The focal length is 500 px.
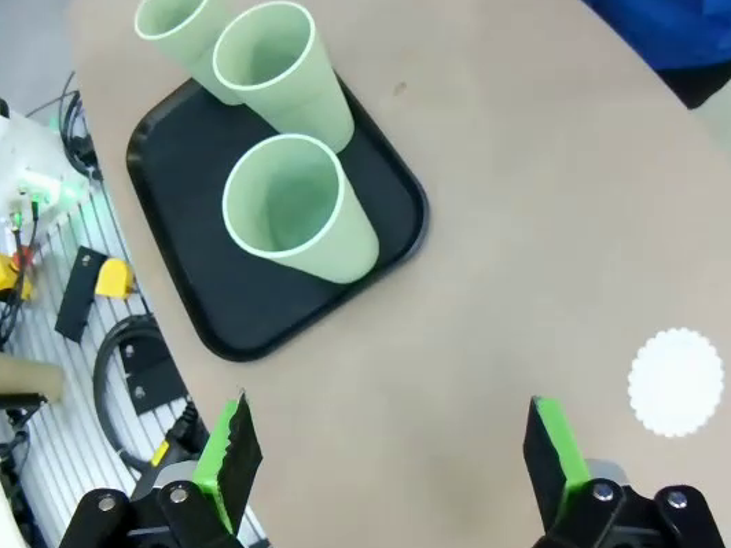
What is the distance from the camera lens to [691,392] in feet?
1.225

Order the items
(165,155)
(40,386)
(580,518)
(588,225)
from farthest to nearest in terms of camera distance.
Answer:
(40,386), (165,155), (588,225), (580,518)

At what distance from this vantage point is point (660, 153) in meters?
0.419

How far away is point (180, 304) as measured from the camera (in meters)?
0.502

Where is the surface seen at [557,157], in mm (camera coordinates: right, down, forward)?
(182, -112, 442)

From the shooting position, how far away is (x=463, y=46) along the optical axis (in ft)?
1.598

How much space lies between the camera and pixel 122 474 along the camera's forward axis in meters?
0.651

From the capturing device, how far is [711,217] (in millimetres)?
396

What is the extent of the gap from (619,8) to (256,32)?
0.450m

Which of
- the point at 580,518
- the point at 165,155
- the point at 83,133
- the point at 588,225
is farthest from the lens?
the point at 83,133

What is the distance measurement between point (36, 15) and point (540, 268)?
3.043 meters

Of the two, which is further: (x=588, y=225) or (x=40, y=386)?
(x=40, y=386)

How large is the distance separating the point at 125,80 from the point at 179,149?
17.5cm

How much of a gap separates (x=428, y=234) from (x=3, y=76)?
2.840 m

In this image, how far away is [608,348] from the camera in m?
0.400

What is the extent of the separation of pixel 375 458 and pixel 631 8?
59.0 cm

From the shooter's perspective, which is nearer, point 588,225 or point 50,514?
point 588,225

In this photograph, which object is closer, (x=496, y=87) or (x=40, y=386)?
(x=496, y=87)

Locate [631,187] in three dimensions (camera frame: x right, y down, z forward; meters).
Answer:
(0.250, -0.082, 0.420)

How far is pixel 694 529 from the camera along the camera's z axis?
73mm

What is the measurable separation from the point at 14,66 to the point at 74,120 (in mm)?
2104

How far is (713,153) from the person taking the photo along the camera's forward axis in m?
0.405

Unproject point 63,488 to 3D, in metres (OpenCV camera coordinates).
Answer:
(-0.507, 0.355, 0.672)
